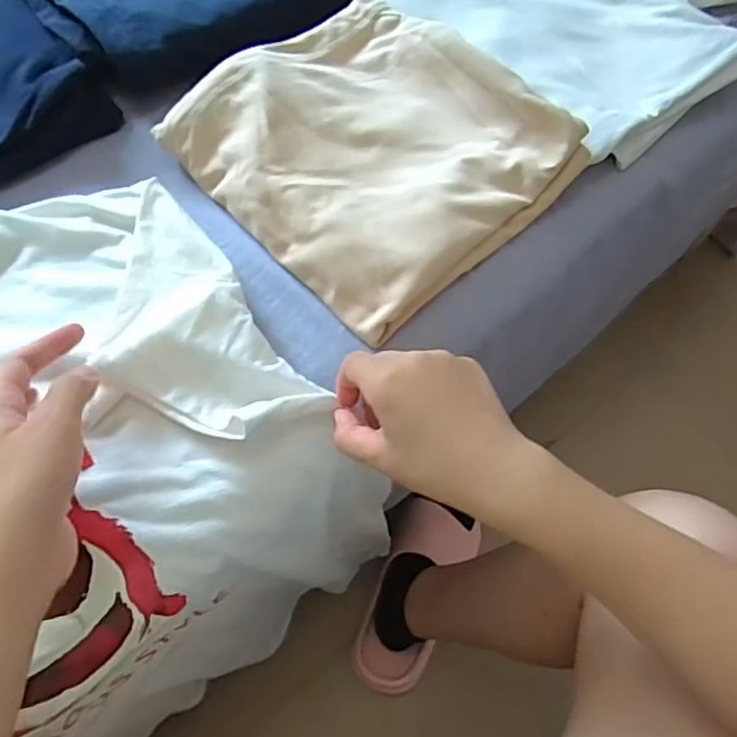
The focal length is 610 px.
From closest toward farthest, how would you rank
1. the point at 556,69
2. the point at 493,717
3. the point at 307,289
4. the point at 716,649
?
the point at 716,649 < the point at 307,289 < the point at 556,69 < the point at 493,717

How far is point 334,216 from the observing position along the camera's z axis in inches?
15.87

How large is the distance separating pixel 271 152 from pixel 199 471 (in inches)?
8.43

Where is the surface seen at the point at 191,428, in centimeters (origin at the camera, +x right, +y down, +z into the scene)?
(-10.1, 3.3, 37.2)

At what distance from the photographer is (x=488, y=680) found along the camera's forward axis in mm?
700

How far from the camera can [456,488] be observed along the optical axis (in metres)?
0.31

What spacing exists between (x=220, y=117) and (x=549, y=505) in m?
0.34

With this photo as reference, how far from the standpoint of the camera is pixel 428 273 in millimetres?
392

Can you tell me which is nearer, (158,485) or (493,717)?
(158,485)

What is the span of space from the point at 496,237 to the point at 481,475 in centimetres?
18.6

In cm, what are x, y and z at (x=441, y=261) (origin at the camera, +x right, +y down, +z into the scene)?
(4.9, -7.1, 39.4)

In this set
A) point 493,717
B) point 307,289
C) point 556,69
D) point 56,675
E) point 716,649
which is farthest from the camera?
point 493,717

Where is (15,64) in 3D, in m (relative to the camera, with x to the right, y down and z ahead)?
(-0.266, -0.233, 0.474)

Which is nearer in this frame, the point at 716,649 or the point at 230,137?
the point at 716,649

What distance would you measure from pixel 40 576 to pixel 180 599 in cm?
10.3

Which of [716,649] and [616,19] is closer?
[716,649]

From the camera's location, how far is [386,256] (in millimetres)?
389

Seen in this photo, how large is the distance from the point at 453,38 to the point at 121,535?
40.1cm

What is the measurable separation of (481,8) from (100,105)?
0.32 m

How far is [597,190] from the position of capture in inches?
17.45

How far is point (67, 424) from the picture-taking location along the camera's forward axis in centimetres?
29.6

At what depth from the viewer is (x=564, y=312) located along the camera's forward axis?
510mm

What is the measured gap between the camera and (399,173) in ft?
1.41
